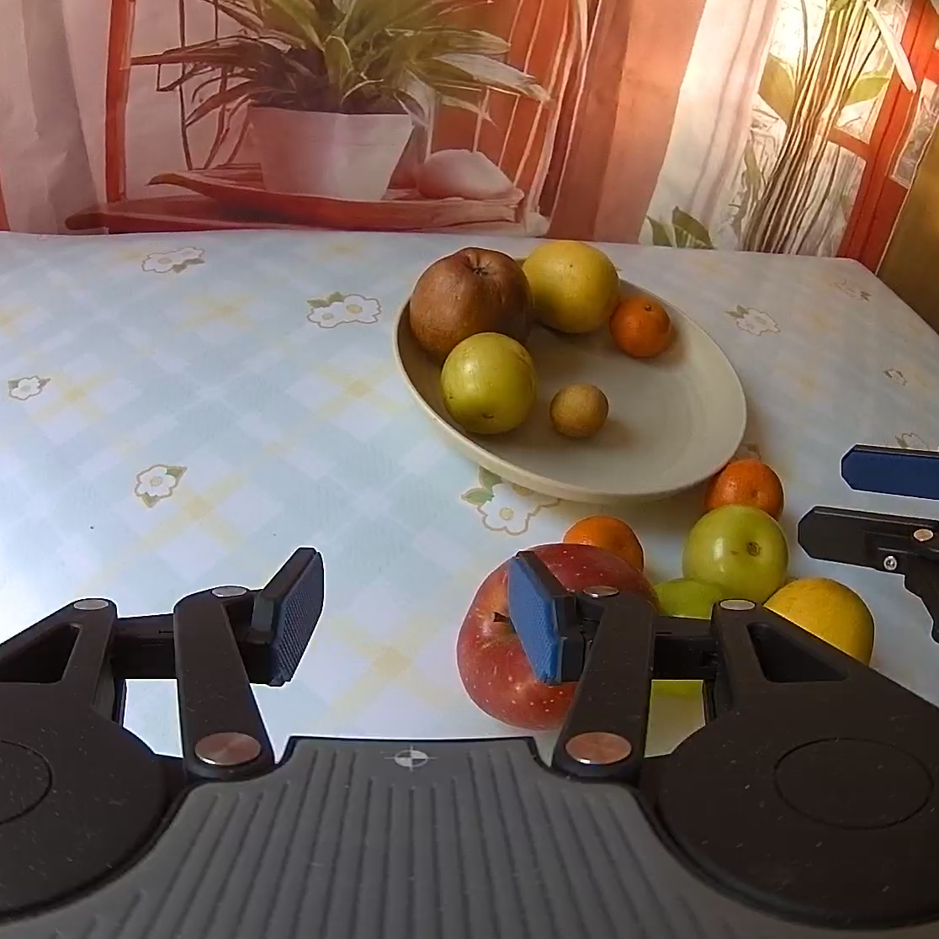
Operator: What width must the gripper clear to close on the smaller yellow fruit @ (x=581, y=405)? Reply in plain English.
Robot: It measures about 28 mm.
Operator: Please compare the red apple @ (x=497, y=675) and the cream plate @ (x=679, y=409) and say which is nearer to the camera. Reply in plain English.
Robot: That would be the red apple.
